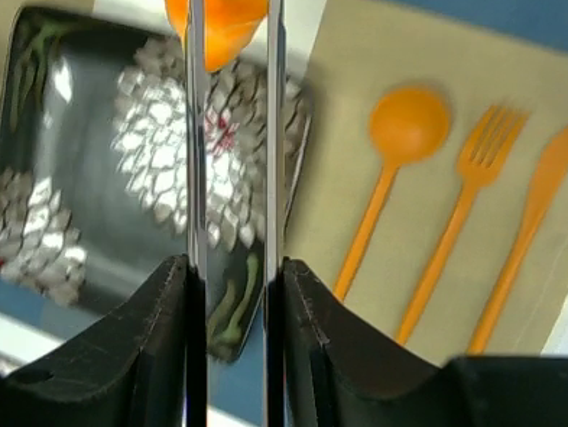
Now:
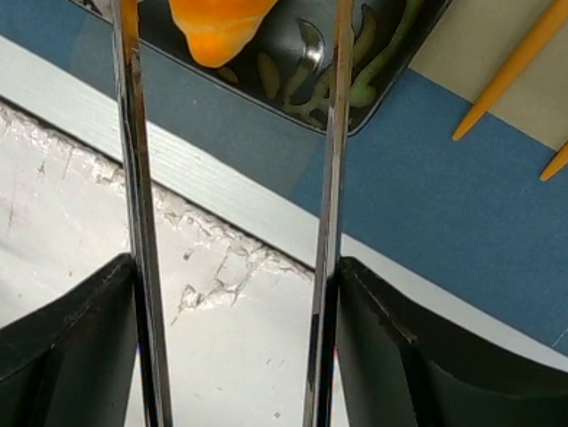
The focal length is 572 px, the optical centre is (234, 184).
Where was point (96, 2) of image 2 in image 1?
[48, 291]
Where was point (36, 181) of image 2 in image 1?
hidden
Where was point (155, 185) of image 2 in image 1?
hidden
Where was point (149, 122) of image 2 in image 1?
hidden
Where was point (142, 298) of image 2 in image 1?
on the gripper
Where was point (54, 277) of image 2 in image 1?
out of view
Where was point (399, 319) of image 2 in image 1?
on the gripper
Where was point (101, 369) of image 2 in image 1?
on the gripper
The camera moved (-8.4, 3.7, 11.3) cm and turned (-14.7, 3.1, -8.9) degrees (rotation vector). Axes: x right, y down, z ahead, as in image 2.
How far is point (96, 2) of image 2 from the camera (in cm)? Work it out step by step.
In image 1: (48, 291)
Lens distortion: small
With the camera's turn undone = (48, 291) rotated by (14.7, -3.1, 8.9) degrees = (12, 111)
Disparity in y = 111 − 2 = 109 px
Pixels from centre = 111 − 184 = -73 px
Depth = (focal length × move down − pixels from centre × move ahead) / disparity = (572 × 3.7 − (-73) × 11.3) / 109 = (2116.4 − (-824.9)) / 109 = 2941.3 / 109 = 27.0 cm
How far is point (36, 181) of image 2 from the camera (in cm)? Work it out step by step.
In image 1: hidden, so can't triangulate
Depth by eye ≈ 36.3 cm
